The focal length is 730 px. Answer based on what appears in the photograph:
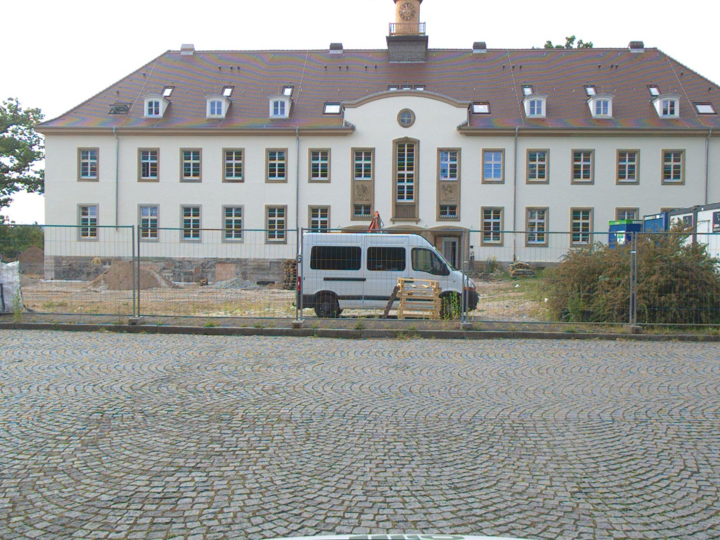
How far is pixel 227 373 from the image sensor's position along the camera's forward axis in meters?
9.47

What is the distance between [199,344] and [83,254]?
41.7 metres

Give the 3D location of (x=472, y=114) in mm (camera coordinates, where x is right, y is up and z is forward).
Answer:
(7764, 10241, 50018)

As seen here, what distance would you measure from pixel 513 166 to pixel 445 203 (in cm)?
511

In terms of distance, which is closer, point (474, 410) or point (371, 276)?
point (474, 410)

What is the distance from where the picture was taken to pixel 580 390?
8.28 m

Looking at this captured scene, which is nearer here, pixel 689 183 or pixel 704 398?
pixel 704 398

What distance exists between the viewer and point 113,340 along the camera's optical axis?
1315cm

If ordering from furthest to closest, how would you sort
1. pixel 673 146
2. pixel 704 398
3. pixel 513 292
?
pixel 673 146 > pixel 513 292 > pixel 704 398

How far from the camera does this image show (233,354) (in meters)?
11.3

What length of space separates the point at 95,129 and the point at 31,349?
41.6 meters

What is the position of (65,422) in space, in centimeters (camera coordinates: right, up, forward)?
(-266, -132, 660)

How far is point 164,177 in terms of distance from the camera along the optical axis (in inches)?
1976

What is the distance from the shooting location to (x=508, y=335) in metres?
14.8

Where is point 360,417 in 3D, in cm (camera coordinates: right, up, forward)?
(0, -136, 703)

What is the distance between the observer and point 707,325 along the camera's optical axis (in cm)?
1552

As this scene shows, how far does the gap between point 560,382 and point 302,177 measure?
137 feet

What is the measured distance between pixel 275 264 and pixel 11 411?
4287cm

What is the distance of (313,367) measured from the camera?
9730 mm

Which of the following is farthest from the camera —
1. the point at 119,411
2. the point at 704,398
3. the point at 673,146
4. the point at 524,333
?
the point at 673,146

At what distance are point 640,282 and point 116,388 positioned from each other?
1223cm

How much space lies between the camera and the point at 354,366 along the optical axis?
32.7 ft

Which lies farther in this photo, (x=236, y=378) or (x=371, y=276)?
(x=371, y=276)
